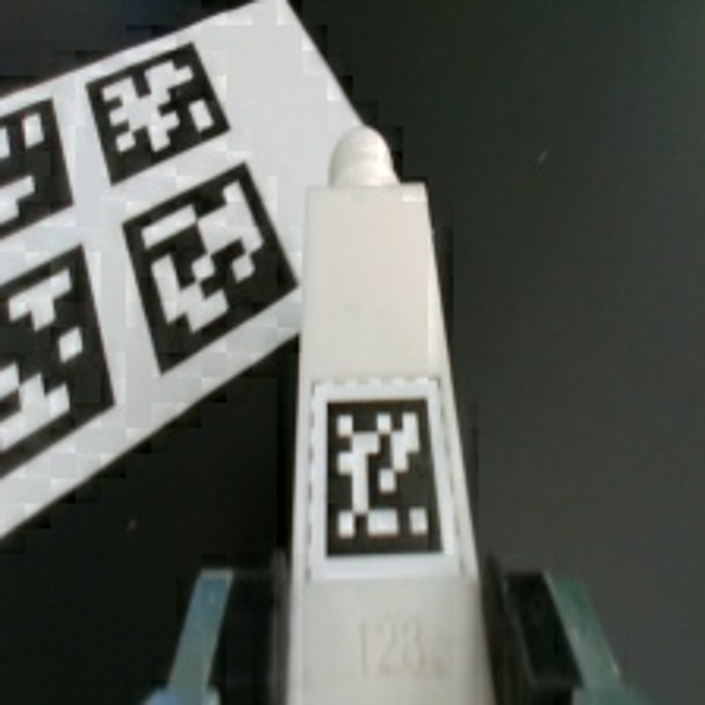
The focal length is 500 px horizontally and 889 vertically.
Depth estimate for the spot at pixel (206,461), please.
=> From the viewpoint of this photo, the spot at pixel (206,461) is 14.3 cm away.
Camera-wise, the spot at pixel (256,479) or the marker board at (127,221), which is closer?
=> The spot at pixel (256,479) and the marker board at (127,221) differ in depth, and the closer of them is the spot at pixel (256,479).
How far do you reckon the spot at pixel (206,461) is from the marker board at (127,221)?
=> The straight-line distance between the spot at pixel (206,461) and the marker board at (127,221) is 7.1 cm.
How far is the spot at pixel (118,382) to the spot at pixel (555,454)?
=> The estimated distance from the spot at pixel (555,454) to the spot at pixel (118,382) is 13.3 cm.
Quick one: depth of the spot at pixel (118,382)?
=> The distance between the lens and the spot at pixel (118,382) is 15.2 cm.
